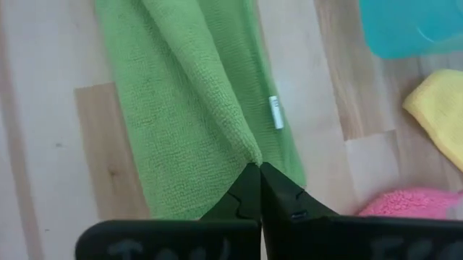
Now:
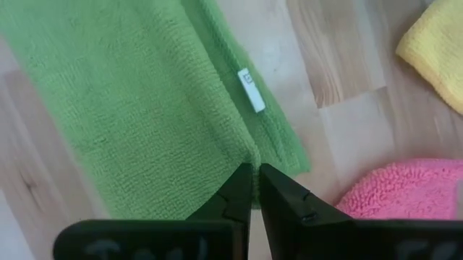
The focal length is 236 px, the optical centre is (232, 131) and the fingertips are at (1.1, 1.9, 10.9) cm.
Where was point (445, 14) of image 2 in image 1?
[439, 85]
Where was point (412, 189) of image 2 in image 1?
[414, 211]
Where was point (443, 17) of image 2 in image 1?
[437, 87]
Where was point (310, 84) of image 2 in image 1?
[340, 122]
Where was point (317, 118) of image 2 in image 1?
[343, 148]
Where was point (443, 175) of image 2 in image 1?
[437, 203]
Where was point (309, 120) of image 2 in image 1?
[337, 149]
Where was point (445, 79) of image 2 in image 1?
[437, 130]
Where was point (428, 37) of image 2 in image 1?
[426, 99]
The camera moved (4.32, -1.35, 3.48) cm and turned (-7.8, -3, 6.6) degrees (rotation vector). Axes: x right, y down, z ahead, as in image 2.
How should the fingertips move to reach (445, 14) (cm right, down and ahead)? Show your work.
Same point in image 1: (439, 85)
Lens distortion: small, but there's too little parallax to triangulate reliably
Depth by eye ≈ 12.4 cm
Right of the camera = (x - centre x) × depth / focal length = (445 - 232) × 12.4 / 236 = 11.2 cm
Down from the camera = (y - centre y) × depth / focal length = (14 - 131) × 12.4 / 236 = -6.1 cm
From the fingertips = (right, down, depth) - fingertips = (11.2, -6.1, 12.4) - (1.1, 1.9, 10.9) = (10.1, -8.0, 1.5) cm
Would closing now pinch that exact spot? no
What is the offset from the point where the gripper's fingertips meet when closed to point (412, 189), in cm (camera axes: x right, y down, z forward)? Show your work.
Same point in image 1: (414, 211)
Lens distortion: small
Corrected for the turn = (414, 211) rotated by (7.8, 3, -6.6) degrees = (435, 157)
Disparity in y = 157 - 189 = -32 px
Pixels from centre = 157 - 131 = 26 px
Depth = (focal length × move down - pixels from centre × move ahead) / disparity = (236 × (-1.35) - 26 × 3.48) / (-32) = (-318.6 - 90.48) / (-32) = -409.08 / (-32) = 12.8 cm
Right of the camera = (x - centre x) × depth / focal length = (412 - 232) × 12.8 / 236 = 9.8 cm
Down from the camera = (y - centre y) × depth / focal length = (189 - 131) × 12.8 / 236 = 3.1 cm
From the fingertips = (right, down, depth) - fingertips = (9.8, 3.1, 12.8) - (1.1, 1.9, 10.9) = (8.7, 1.2, 1.9) cm
Would closing now pinch that exact spot? no
